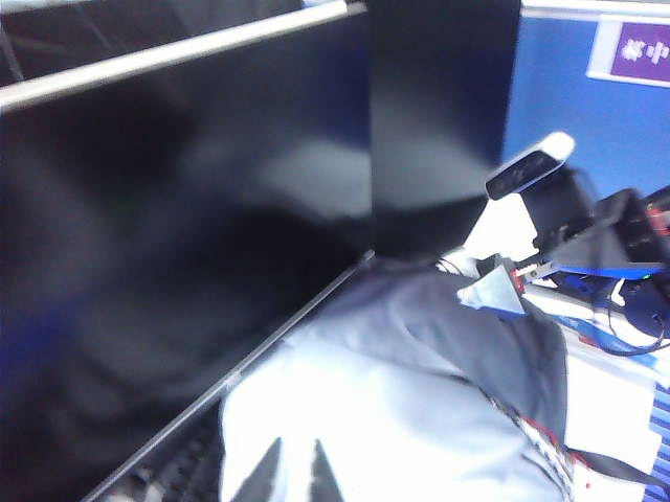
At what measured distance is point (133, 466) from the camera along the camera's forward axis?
49.1 cm

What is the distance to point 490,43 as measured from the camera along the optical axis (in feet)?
2.179

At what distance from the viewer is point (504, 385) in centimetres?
56.2

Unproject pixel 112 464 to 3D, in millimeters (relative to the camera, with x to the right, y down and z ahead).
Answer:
(-229, 211, 472)

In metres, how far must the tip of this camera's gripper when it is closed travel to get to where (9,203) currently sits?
0.305

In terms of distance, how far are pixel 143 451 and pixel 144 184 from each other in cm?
28.9

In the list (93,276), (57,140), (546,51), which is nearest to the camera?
(57,140)

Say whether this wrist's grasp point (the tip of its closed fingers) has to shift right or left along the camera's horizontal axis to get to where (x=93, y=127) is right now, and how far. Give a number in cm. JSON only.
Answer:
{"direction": "left", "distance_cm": 16.9}

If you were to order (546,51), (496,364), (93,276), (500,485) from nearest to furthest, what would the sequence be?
(93,276) < (500,485) < (496,364) < (546,51)

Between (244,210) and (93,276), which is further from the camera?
(244,210)

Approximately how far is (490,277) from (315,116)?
275 millimetres

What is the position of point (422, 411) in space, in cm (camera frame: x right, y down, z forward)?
(8.4, 17.1, 51.0)

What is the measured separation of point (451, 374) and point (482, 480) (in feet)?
0.363

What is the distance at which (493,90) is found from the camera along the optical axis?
2.344 feet

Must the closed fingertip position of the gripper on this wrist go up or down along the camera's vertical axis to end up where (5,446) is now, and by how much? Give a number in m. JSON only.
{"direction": "down", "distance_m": 0.115}

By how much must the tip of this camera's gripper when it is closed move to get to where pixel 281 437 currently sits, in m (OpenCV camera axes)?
(-0.056, 0.155, 0.401)

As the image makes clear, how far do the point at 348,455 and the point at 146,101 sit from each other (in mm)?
373

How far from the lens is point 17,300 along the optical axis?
13.33 inches

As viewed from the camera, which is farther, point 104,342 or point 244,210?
point 244,210

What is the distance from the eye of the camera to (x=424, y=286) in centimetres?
63.5

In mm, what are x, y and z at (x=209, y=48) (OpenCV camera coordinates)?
(-113, -171, 401)

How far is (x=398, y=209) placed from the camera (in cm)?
72.8

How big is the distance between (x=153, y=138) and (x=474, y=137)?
0.516m

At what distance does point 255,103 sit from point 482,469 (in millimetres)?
428

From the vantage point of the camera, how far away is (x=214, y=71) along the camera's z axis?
0.406 meters

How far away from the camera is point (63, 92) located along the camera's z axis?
32.1 centimetres

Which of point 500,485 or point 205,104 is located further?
point 500,485
